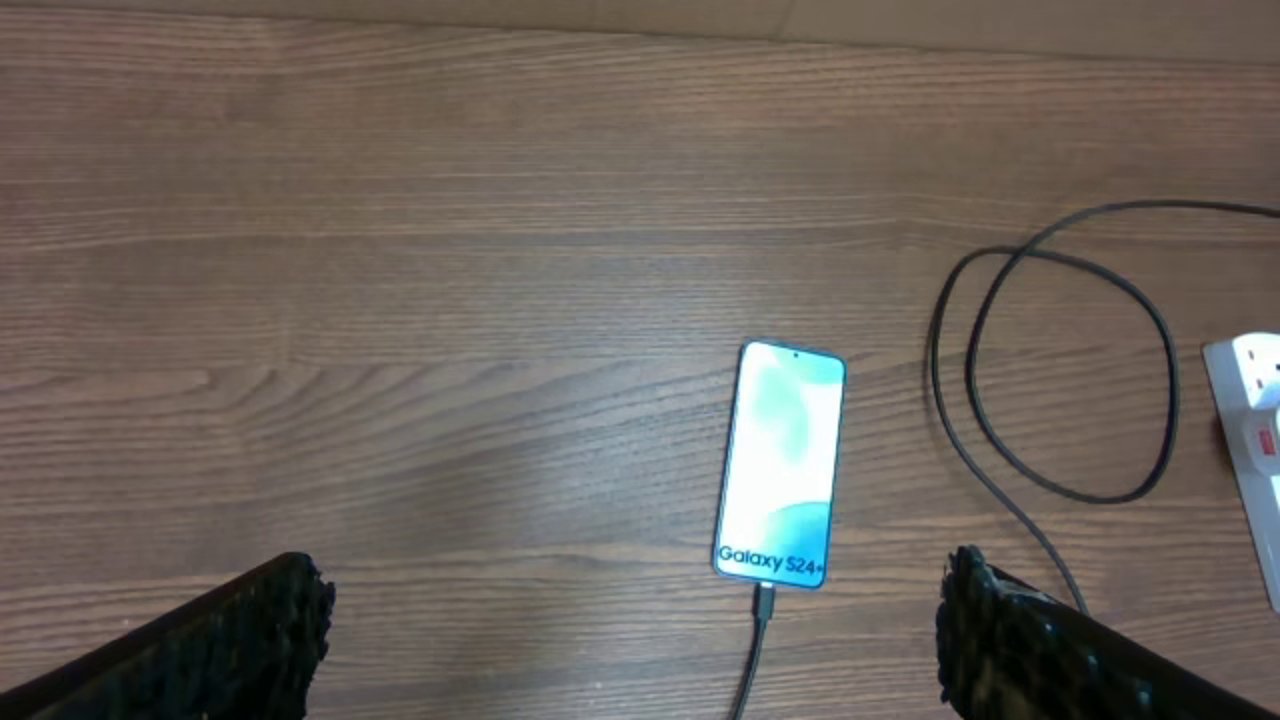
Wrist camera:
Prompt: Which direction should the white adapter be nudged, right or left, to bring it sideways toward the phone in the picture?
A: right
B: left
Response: B

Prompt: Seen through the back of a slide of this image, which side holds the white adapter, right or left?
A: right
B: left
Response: B

